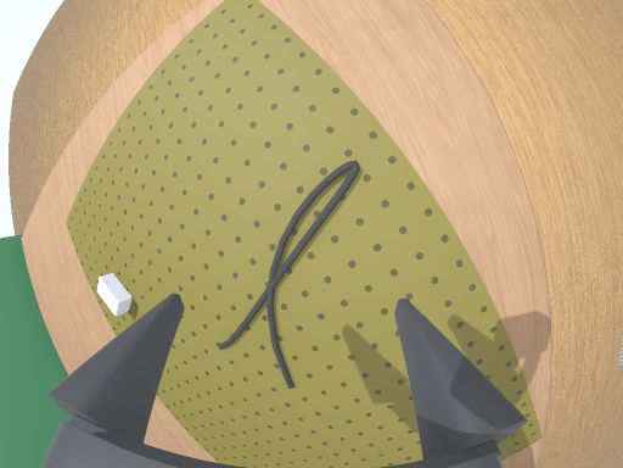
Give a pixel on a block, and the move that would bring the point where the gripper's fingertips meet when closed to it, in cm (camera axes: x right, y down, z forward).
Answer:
[113, 294], offset (-22.9, 4.3, 14.9)

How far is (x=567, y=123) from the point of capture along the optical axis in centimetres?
66.5

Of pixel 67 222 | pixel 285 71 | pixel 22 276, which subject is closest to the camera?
pixel 285 71

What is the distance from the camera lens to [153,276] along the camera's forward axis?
0.850 ft

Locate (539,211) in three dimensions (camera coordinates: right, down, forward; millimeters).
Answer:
(878, -87, 761)

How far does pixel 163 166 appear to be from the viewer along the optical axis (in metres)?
0.237

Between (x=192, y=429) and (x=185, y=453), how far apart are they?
11.3 centimetres

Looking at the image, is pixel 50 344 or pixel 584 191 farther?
pixel 584 191

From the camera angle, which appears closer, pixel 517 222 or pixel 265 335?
pixel 517 222

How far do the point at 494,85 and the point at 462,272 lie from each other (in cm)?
100.9

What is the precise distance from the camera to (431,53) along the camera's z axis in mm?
163

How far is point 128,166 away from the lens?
0.252m

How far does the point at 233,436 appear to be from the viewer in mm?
270

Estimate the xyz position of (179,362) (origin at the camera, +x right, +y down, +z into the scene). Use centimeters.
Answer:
(-15.9, 15.5, 27.0)

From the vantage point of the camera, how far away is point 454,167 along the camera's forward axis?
0.173 meters

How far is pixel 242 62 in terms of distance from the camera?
0.201 metres

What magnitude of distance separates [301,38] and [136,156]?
21.2 cm

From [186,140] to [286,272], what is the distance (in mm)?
156
